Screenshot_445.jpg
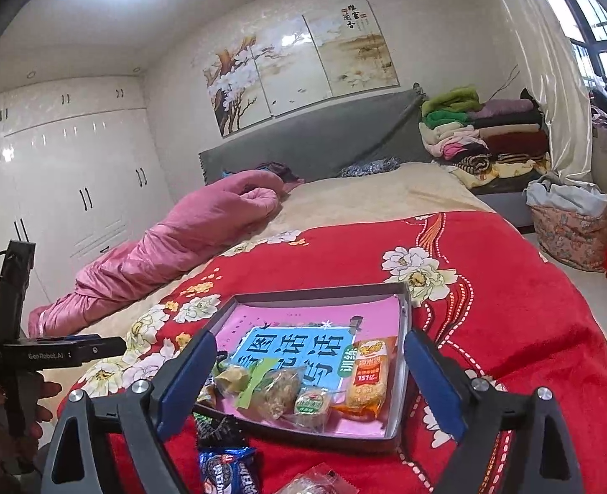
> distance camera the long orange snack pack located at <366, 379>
0.207 meters
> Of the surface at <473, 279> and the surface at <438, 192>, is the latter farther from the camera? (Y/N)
Y
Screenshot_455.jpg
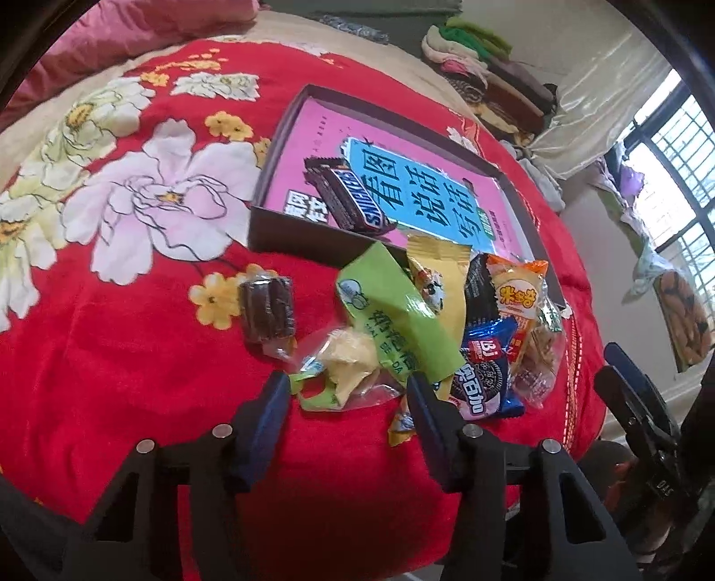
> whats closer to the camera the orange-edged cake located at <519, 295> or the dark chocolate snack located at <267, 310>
the dark chocolate snack
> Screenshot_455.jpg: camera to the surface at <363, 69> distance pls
0.426 meters
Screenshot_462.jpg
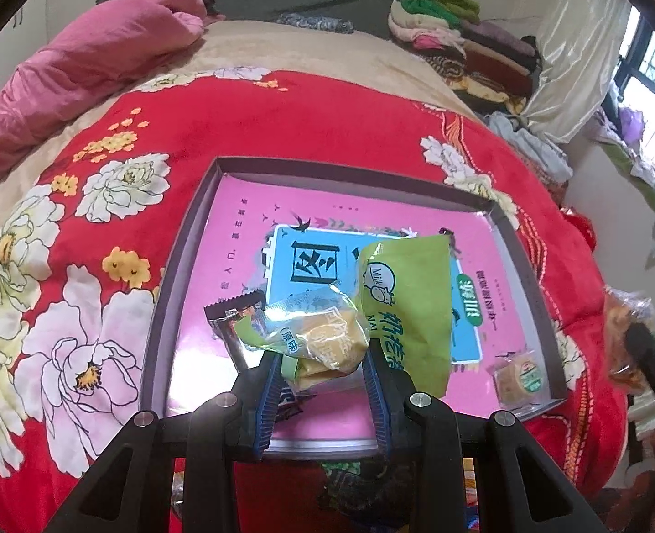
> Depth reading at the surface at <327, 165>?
0.246 meters
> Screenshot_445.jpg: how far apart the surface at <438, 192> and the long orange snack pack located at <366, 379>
0.789 meters
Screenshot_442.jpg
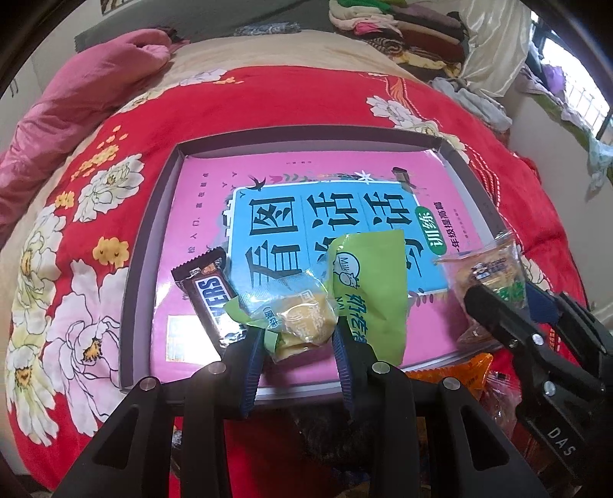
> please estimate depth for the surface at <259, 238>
0.175 meters
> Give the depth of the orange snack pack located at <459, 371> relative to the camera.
0.079 meters
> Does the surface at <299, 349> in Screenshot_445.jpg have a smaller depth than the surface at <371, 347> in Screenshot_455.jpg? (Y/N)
N
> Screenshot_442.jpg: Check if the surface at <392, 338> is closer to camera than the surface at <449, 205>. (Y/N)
Y
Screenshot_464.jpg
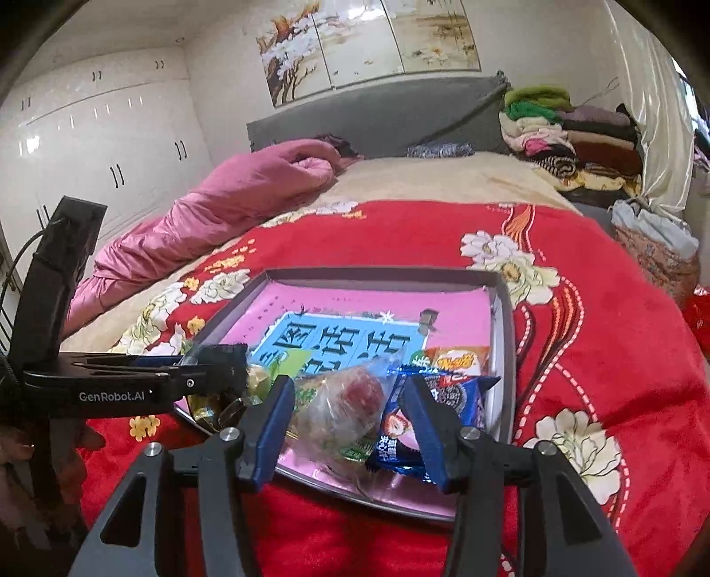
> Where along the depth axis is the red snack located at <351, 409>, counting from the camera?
0.135 meters
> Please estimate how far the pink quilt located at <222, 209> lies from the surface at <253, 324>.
0.565 meters
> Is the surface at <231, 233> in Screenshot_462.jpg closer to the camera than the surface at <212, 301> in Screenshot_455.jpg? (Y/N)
N
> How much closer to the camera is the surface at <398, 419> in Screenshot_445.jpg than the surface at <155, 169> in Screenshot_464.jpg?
1.629 meters
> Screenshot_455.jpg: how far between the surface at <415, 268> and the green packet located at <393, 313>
0.023 meters
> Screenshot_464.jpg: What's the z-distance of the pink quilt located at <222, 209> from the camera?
0.698 meters
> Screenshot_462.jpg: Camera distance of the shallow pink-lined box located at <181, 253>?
0.176 meters
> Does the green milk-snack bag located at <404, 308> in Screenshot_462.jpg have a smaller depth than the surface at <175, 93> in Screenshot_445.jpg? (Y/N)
Y
